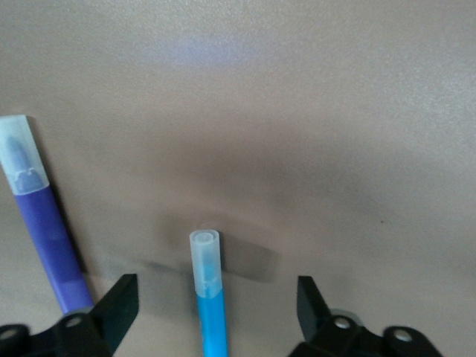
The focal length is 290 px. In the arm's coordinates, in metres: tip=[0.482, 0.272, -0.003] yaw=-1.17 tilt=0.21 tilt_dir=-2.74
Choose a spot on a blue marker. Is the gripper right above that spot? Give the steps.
Blue marker: at (209, 298)
Going straight down, the gripper lands at: (220, 284)
Gap right in the picture: about -0.006 m
Gap up in the picture: about -0.004 m
Picture right, in the arm's axes = (cos(yaw), sin(yaw)) = (cos(-1.17), sin(-1.17)) = (0.390, -0.921)
Picture up, in the arm's axes = (-sin(yaw), cos(yaw)) = (0.921, 0.390)
Move = gap right * picture right + gap up * picture up = -0.006 * (0.390, -0.921) + (-0.004) * (0.921, 0.390) = (-0.006, 0.004) m
Goal = tip + move = (0.482, 0.272) + (-0.006, 0.004) = (0.476, 0.276) m
Distance to move = sqrt((-0.006)^2 + 0.004^2) = 0.007 m
Lined up (within 0.02 m)? 0.007 < 0.02, so yes
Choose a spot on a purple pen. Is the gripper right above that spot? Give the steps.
Purple pen: at (44, 238)
Going straight down, the gripper lands at: (220, 284)
Gap right in the picture: about -0.088 m
Gap up in the picture: about 0.035 m
Picture right, in the arm's axes = (cos(yaw), sin(yaw)) = (cos(-1.17), sin(-1.17)) = (0.390, -0.921)
Picture up, in the arm's axes = (-sin(yaw), cos(yaw)) = (0.921, 0.390)
Move = gap right * picture right + gap up * picture up = -0.088 * (0.390, -0.921) + 0.035 * (0.921, 0.390) = (-0.002, 0.095) m
Goal = tip + move = (0.482, 0.272) + (-0.002, 0.095) = (0.480, 0.367) m
Distance to move = sqrt((-0.002)^2 + 0.095^2) = 0.095 m
Lined up (within 0.02 m)? 0.095 >= 0.02, so no
